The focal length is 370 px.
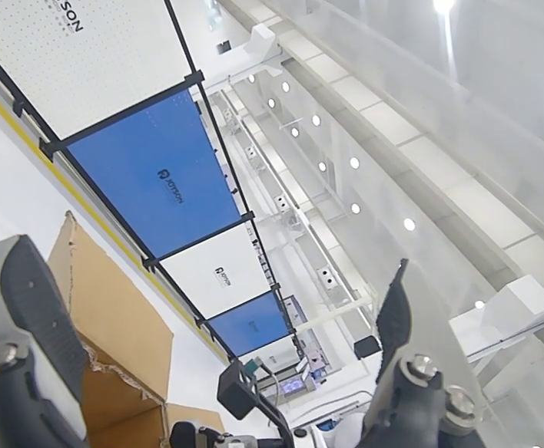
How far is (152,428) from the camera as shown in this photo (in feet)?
1.667

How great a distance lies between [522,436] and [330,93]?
30.505ft

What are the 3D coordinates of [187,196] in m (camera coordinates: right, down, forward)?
(-0.714, -0.234, 3.080)

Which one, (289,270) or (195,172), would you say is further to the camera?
(289,270)

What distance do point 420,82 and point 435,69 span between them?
0.444 m

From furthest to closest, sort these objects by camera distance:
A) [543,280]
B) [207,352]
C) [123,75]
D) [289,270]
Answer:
[289,270] > [543,280] > [207,352] > [123,75]

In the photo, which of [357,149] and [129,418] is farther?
[357,149]

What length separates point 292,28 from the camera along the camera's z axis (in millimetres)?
11119

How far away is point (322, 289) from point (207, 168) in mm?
6569

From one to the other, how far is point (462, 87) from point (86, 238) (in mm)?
9102

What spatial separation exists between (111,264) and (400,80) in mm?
9966

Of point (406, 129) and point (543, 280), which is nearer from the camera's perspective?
point (543, 280)

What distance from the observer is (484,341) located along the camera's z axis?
24.225 feet

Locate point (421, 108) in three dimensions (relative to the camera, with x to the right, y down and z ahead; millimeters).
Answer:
(3418, -2663, 9098)

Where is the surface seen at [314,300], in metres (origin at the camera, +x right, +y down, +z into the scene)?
(1.005, 1.811, 8.809)

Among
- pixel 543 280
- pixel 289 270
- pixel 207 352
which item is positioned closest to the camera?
pixel 207 352

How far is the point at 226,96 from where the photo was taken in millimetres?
10399

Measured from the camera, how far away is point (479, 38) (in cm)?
746.5

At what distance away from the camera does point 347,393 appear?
7.328 metres

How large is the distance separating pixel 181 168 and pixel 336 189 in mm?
8204

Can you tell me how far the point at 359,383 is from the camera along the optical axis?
7.452 meters

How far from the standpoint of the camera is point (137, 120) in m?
2.456

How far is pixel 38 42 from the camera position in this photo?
191.4cm
